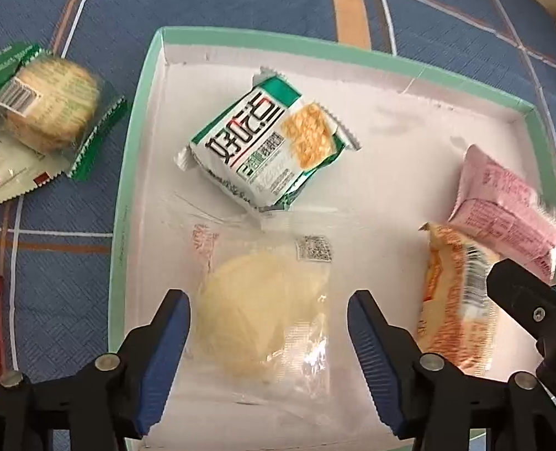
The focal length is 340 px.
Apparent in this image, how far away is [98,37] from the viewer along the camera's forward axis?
178 mm

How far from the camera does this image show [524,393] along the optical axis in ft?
0.192

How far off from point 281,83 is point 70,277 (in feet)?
0.488

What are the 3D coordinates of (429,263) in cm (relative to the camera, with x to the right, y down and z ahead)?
(9.0, 2.3, 18.8)

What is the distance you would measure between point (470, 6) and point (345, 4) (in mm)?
177

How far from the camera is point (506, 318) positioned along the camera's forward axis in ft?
0.645

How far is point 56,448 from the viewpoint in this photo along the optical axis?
0.418ft

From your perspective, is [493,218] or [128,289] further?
[493,218]

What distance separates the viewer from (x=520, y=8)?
30.9 centimetres

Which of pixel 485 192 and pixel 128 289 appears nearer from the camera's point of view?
pixel 128 289

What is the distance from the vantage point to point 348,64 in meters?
0.191

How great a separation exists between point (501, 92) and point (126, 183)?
0.859 ft

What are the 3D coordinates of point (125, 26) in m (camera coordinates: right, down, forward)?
(-0.102, -0.133, 0.183)

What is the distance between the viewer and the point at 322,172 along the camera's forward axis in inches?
7.40

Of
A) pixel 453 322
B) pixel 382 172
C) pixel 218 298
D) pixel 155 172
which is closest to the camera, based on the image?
pixel 218 298

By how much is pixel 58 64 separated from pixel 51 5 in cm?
10.5

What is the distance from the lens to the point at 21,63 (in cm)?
13.2

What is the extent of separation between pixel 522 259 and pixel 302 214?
6.06 inches

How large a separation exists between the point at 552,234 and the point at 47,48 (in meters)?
0.364

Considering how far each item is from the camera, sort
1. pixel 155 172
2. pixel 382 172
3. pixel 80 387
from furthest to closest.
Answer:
pixel 382 172
pixel 155 172
pixel 80 387

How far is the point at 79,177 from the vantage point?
0.143 metres

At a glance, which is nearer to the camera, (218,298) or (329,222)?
(218,298)

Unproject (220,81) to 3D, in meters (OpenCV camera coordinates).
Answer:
(-0.034, -0.085, 0.187)
